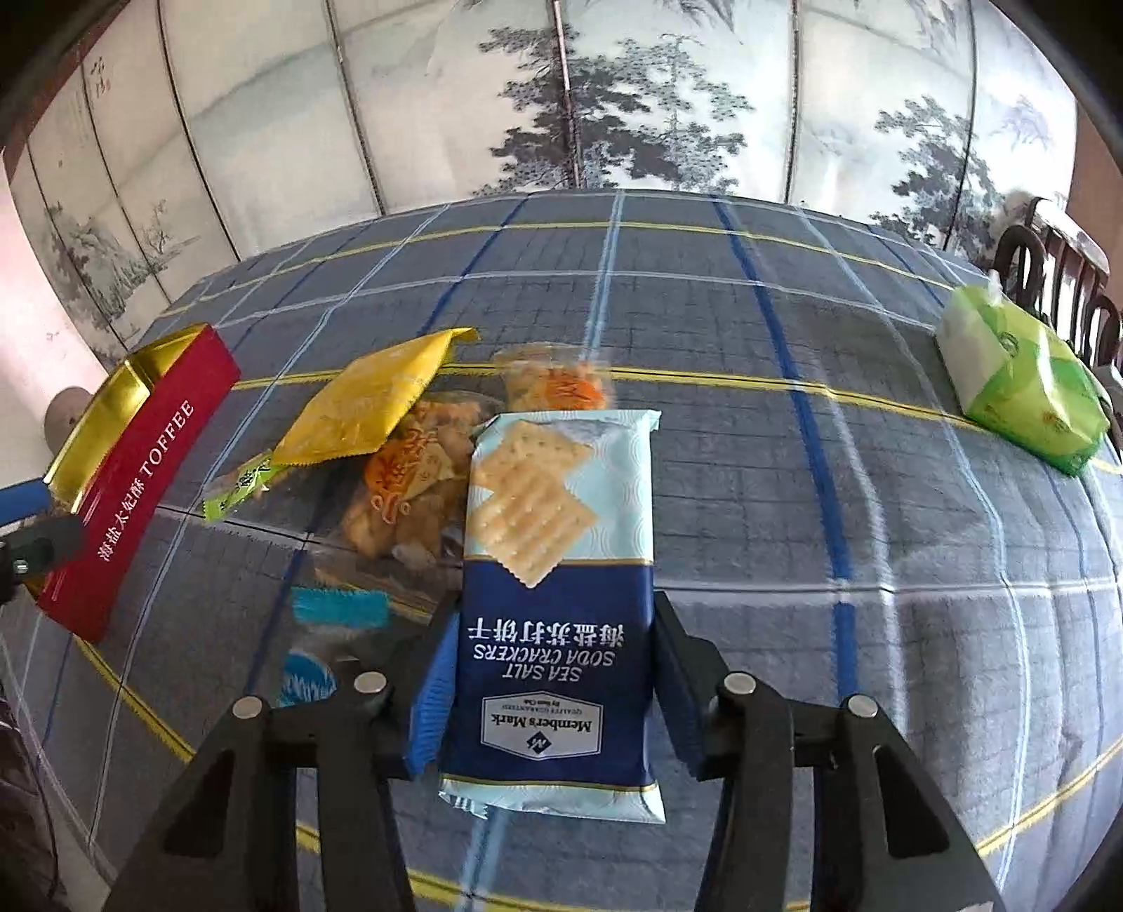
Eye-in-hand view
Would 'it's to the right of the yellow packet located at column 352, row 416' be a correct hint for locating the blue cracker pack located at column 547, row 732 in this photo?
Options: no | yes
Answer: yes
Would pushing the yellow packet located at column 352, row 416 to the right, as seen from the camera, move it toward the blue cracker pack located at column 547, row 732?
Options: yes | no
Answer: yes
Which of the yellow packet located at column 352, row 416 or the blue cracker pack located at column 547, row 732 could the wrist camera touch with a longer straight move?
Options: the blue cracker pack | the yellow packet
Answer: the yellow packet
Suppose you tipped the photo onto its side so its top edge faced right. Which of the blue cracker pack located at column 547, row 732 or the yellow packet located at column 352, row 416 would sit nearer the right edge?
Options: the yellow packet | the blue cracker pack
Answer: the yellow packet
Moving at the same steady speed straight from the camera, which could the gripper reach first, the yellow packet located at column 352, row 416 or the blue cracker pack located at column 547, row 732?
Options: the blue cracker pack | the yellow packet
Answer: the blue cracker pack
